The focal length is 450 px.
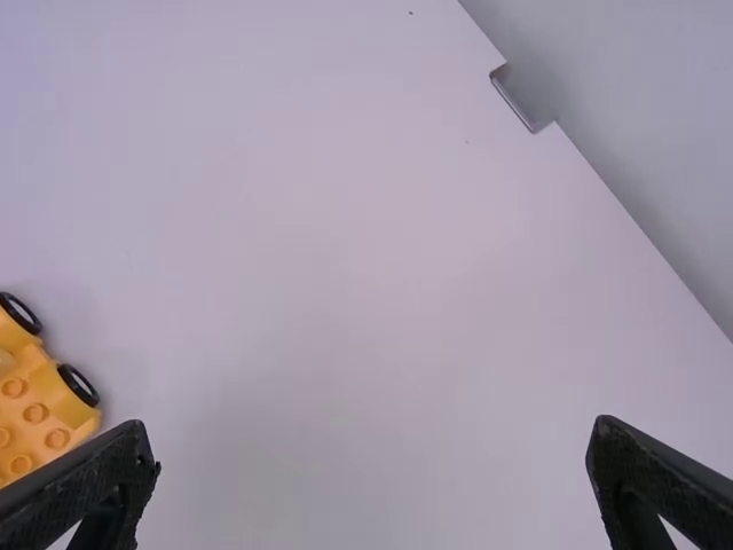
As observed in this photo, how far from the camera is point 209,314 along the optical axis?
0.264 metres

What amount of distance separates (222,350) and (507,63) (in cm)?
34.1

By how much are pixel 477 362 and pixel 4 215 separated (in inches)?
11.70

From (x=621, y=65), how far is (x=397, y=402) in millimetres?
311

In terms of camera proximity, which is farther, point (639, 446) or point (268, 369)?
point (268, 369)

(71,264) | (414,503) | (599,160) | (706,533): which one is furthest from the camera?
(599,160)

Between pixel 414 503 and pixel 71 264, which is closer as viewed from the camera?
pixel 71 264

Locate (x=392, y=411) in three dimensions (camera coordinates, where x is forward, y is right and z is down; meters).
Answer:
(0.281, 0.015, 0.082)

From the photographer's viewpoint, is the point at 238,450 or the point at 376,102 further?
the point at 376,102

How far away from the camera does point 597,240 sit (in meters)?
0.369

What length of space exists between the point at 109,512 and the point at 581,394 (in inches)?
12.55

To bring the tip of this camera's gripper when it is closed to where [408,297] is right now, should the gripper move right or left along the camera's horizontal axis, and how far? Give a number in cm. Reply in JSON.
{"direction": "right", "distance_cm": 2.7}

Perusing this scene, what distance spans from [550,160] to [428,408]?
0.233 m

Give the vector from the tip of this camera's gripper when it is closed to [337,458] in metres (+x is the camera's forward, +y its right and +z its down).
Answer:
(0.169, -0.019, 0.070)

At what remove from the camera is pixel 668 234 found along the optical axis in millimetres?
395

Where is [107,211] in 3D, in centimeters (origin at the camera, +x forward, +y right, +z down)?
(26.2, -15.4, -4.1)

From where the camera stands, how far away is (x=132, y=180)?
0.890 feet

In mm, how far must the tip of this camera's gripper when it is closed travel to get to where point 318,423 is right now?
181

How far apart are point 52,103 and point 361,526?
12.28 inches

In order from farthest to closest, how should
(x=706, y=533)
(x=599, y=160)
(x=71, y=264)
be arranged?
(x=599, y=160) → (x=71, y=264) → (x=706, y=533)

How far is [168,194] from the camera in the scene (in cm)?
27.6

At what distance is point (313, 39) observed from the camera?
33.7 centimetres

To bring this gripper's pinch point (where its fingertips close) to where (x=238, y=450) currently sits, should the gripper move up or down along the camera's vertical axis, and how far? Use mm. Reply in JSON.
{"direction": "down", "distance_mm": 60}

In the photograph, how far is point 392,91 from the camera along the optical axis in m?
0.347

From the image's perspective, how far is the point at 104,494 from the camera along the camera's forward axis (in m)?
0.079

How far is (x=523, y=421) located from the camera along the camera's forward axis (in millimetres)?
306

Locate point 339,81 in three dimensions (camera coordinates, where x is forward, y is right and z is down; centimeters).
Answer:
(33.4, -2.1, -14.8)
